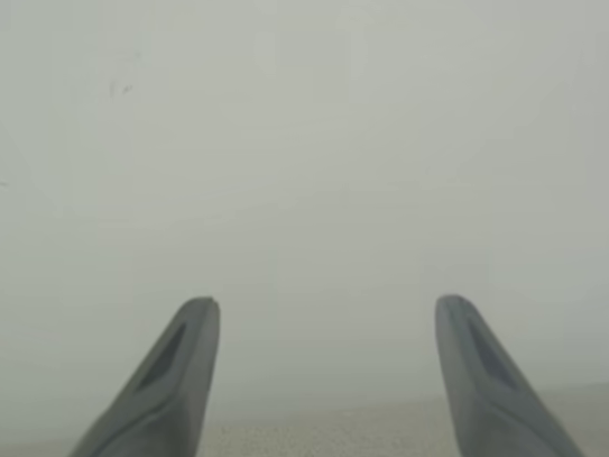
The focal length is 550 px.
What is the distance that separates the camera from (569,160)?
653 millimetres

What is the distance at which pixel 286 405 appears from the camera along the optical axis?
64.4 centimetres

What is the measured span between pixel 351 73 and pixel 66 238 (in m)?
0.328

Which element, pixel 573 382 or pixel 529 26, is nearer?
pixel 529 26

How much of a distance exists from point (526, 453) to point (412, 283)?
58.7 centimetres

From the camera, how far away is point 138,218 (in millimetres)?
566

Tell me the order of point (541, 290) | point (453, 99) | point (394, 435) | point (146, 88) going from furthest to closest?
1. point (541, 290)
2. point (453, 99)
3. point (146, 88)
4. point (394, 435)

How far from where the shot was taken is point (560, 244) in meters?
0.678

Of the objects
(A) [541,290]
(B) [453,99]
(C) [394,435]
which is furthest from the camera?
(A) [541,290]

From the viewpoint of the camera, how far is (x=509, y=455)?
0.070 meters

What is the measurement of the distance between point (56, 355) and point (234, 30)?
373mm

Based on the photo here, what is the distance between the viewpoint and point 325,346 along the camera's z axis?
2.097 feet

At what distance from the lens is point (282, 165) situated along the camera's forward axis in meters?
0.583

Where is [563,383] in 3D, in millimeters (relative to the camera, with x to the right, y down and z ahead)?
(362, 215, 729)

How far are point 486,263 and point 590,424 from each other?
25.8cm

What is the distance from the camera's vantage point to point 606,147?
659 millimetres

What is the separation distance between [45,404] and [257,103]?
38.6cm

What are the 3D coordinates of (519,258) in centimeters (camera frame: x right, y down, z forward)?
(26.9, 3.7, 67.0)

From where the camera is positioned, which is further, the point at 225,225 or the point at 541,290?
the point at 541,290

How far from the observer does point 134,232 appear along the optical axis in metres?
0.568

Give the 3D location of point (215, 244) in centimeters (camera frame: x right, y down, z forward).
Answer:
(-9.1, 1.6, 58.7)

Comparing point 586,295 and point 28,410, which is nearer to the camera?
point 28,410

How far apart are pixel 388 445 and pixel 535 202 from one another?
386 mm
